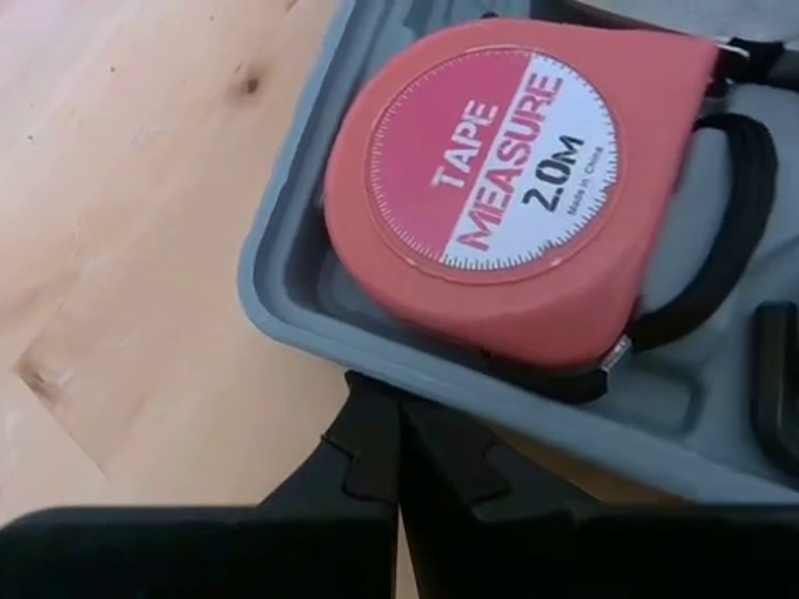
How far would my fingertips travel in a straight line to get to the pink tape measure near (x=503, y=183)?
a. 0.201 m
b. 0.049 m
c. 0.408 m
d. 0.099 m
b
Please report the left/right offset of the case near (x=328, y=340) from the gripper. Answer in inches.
0.5 in to the left
